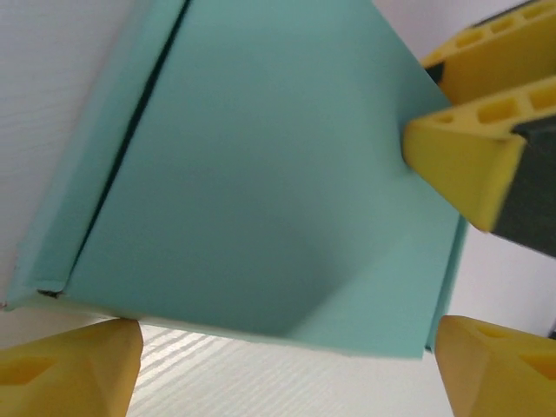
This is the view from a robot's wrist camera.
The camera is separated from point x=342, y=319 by 11 cm.
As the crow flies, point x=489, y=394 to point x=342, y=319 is 5 cm.
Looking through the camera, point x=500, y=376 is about 7 cm away.
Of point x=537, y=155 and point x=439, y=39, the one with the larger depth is point x=439, y=39.
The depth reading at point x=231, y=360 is 13 cm.
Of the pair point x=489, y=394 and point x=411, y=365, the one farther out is point x=411, y=365.
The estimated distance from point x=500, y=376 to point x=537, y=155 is 5 cm.
